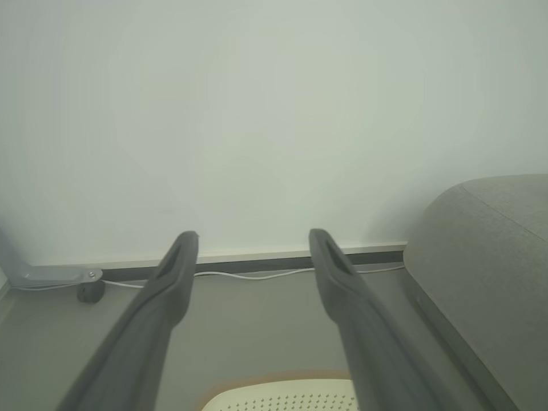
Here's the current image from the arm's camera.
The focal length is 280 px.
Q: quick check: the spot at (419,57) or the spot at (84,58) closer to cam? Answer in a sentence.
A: The spot at (84,58) is closer to the camera.
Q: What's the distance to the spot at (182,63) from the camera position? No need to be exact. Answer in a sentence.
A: The depth is 50 cm.
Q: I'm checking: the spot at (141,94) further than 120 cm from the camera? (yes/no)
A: No
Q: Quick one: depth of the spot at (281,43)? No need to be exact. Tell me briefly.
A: 51 cm from the camera.
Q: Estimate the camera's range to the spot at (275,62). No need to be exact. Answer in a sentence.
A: It's about 53 cm away.
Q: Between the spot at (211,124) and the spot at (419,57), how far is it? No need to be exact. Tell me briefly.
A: ~43 cm
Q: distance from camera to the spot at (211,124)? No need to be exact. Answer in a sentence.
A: That's 56 cm.
